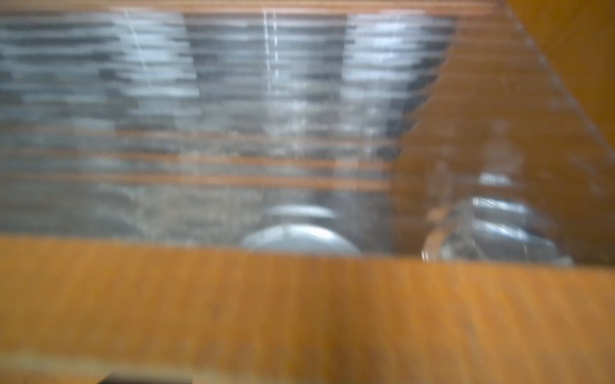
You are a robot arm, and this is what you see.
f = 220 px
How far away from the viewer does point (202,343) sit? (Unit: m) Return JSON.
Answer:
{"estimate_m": 0.038}
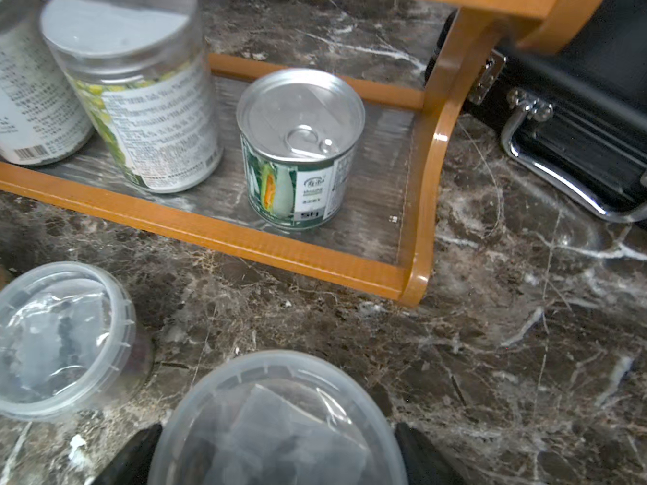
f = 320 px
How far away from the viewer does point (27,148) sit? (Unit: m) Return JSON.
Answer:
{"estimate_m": 0.212}
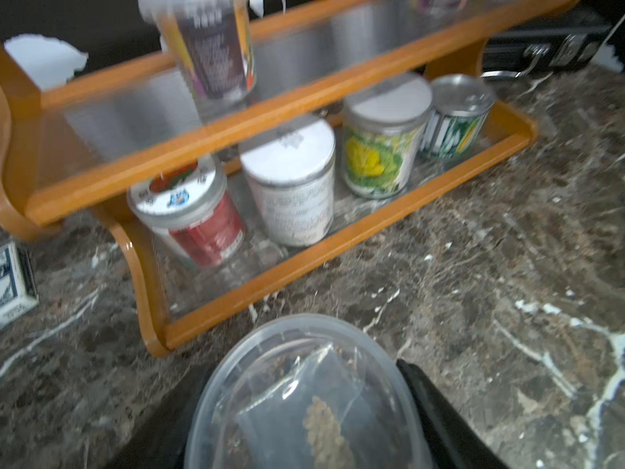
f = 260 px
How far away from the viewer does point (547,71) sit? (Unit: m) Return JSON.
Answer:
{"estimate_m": 0.445}
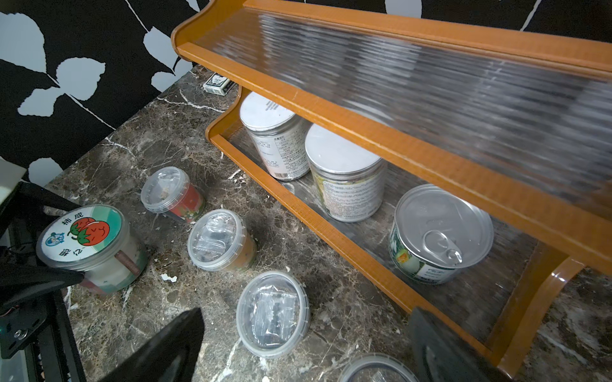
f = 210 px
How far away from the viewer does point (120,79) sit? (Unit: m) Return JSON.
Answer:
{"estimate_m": 0.562}
